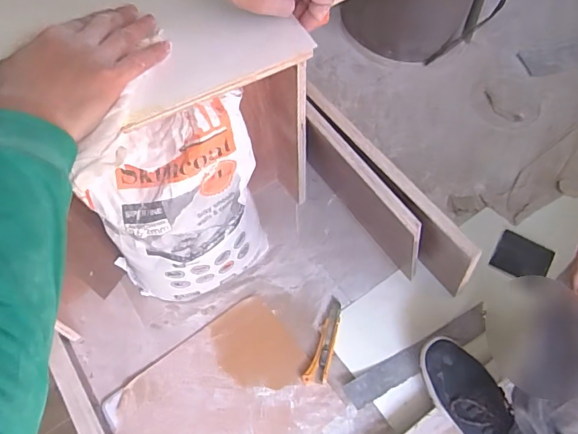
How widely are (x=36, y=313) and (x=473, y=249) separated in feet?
1.713

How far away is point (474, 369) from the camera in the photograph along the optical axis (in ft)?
2.340

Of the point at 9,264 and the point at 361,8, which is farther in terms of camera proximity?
the point at 361,8

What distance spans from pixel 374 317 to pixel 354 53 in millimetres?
653

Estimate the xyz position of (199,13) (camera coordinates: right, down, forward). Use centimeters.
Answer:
(-9.0, -20.4, 47.1)

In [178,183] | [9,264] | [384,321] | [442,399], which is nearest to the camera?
[9,264]

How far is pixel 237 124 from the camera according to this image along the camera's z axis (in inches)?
24.97

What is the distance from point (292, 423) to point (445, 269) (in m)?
0.376

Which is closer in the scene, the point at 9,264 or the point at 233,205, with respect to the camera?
the point at 9,264

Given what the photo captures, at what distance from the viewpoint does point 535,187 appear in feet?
3.063

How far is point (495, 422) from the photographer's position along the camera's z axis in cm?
65.2

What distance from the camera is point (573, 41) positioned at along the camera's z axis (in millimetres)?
1112

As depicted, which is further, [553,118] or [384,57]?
[384,57]

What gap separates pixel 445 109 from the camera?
1.062 m

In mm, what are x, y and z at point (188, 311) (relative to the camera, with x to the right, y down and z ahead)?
(-186, 174, 874)

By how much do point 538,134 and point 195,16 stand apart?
0.821 m

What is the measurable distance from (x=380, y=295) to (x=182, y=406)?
39.5 centimetres

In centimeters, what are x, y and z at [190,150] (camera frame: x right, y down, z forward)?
(-12.7, -8.6, 60.6)

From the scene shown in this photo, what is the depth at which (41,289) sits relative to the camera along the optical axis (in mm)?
314

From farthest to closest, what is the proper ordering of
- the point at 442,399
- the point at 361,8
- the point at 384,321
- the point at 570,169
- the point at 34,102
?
the point at 361,8 > the point at 570,169 > the point at 384,321 > the point at 442,399 > the point at 34,102

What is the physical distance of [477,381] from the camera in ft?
2.280

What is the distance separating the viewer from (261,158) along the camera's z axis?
0.917 m

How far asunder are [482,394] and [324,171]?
50.4 cm
